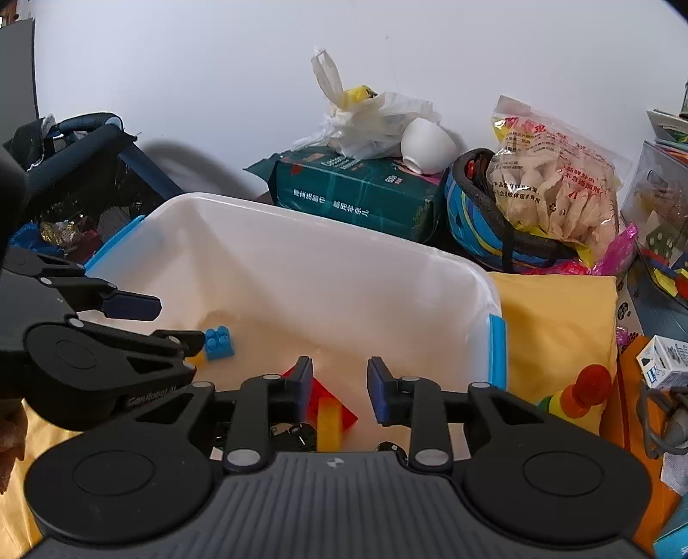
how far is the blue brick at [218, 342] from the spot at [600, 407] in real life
397 millimetres.
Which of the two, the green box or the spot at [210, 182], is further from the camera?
The spot at [210, 182].
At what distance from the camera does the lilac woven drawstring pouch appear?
No lilac woven drawstring pouch visible.
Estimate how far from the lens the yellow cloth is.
287 millimetres.
